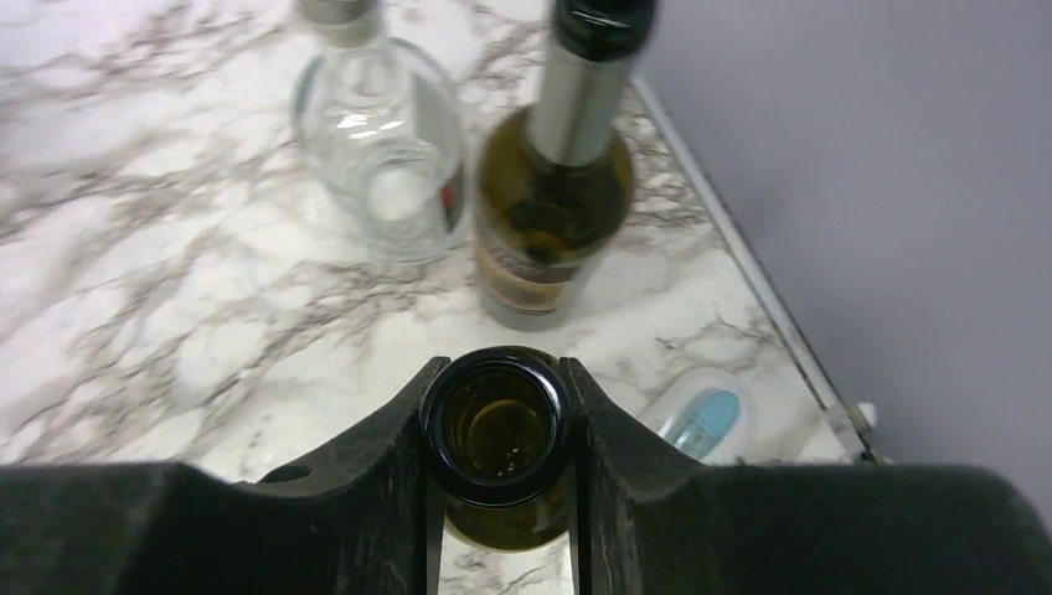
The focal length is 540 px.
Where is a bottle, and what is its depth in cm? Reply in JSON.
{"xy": [557, 176], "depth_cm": 20.3}
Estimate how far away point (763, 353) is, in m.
0.416
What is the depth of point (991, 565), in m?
0.030
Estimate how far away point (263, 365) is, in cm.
38.5
